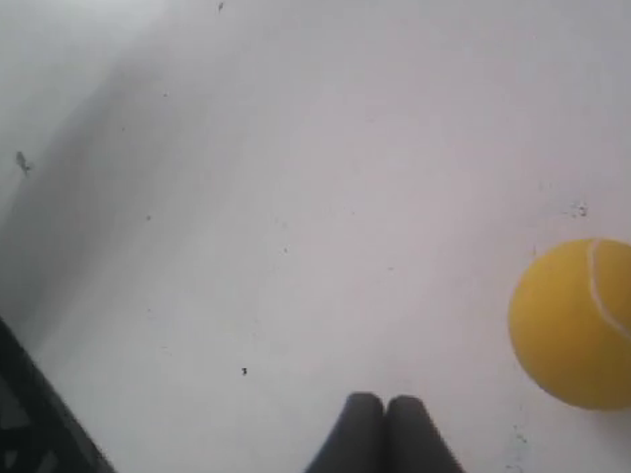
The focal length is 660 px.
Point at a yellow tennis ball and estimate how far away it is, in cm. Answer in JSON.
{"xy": [599, 328], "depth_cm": 20.4}
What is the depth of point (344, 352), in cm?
29.6
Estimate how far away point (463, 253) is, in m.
0.292
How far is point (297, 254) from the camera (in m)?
0.319
